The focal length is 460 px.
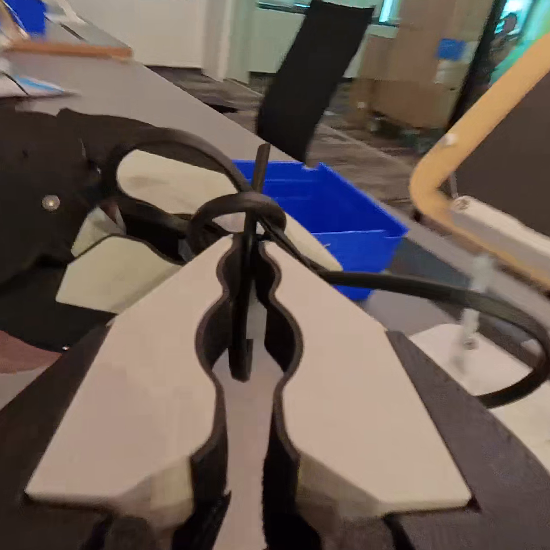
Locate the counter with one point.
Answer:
(116, 90)

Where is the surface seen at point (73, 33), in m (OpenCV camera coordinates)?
(-0.847, -1.003, 1.889)

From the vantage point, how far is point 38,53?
1594 millimetres

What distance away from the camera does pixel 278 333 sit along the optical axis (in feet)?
0.337

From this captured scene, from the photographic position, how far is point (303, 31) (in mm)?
1478

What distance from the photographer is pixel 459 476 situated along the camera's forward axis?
0.068 m

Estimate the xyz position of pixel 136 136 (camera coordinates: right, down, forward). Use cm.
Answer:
(-5.3, -5.2, 17.2)

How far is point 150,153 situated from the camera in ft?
0.559

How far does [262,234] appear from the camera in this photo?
5.65 inches

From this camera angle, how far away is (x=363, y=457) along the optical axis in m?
0.070

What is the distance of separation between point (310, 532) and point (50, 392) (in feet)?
0.933

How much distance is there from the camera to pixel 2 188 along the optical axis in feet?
0.509
